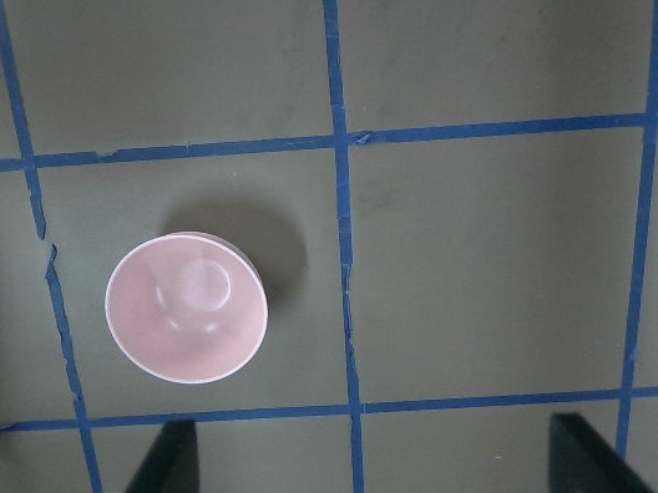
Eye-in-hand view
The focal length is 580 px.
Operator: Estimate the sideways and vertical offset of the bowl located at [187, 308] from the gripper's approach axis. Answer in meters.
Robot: 0.130 left / 0.047 down
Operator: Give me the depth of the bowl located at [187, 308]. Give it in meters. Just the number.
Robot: 0.481
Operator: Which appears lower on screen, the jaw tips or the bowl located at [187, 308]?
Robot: the jaw tips
